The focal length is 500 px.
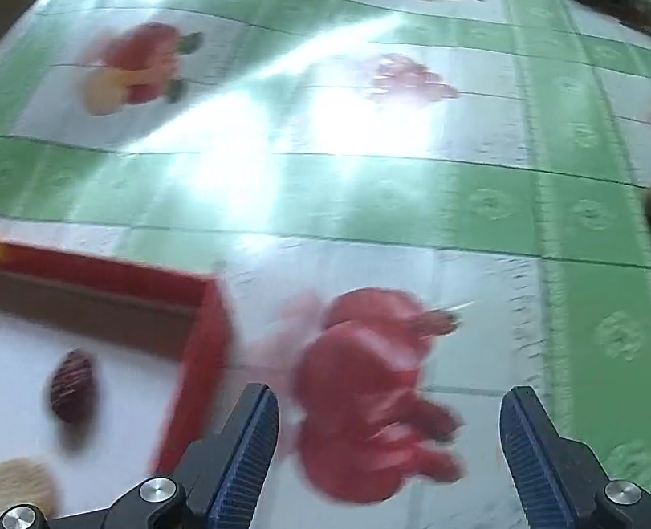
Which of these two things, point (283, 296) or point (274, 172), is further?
point (274, 172)

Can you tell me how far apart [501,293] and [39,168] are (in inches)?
11.29

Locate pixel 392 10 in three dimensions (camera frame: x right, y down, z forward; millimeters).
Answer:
(50, -212, 373)

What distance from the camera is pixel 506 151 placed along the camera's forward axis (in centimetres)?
25.5

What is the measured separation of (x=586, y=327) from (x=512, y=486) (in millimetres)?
76

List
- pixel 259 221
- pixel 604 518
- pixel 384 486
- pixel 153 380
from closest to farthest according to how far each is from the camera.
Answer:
pixel 604 518 < pixel 384 486 < pixel 153 380 < pixel 259 221

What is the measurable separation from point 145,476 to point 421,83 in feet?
0.896

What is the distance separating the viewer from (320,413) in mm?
176

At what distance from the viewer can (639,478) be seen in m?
0.142

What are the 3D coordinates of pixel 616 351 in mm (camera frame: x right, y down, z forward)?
(118, 35, 176)

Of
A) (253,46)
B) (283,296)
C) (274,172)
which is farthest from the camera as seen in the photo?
(253,46)

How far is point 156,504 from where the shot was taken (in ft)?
0.243

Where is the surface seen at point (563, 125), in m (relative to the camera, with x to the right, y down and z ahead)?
(0.143, -0.086, 0.268)

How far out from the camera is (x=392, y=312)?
0.199 metres

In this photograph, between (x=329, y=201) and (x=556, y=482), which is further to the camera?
(x=329, y=201)

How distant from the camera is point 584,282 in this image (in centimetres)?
19.8

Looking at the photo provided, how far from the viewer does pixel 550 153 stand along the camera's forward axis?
252 millimetres

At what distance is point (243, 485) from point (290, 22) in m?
0.355

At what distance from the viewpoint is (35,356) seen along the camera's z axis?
0.638 feet

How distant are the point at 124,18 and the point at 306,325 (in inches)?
12.00

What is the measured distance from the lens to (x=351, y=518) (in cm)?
14.9

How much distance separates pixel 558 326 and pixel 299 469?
0.118 meters

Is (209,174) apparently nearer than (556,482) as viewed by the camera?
No
